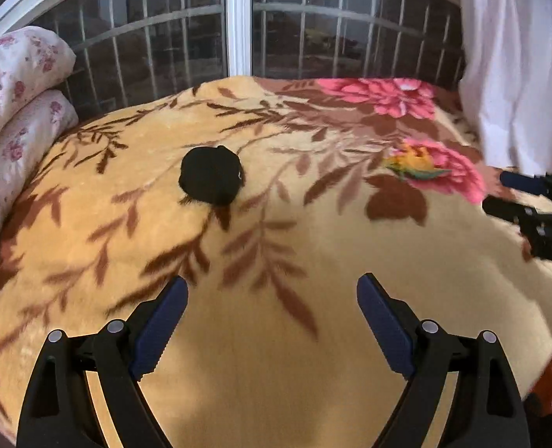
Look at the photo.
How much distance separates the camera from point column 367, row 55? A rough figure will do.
Approximately 58 centimetres.
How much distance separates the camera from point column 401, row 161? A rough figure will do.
Approximately 29 centimetres.
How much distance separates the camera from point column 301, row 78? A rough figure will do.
Approximately 63 centimetres.
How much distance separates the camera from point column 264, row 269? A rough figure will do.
Approximately 20 centimetres.
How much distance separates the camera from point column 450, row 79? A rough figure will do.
Approximately 63 centimetres.
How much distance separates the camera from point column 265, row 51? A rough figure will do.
Approximately 55 centimetres.
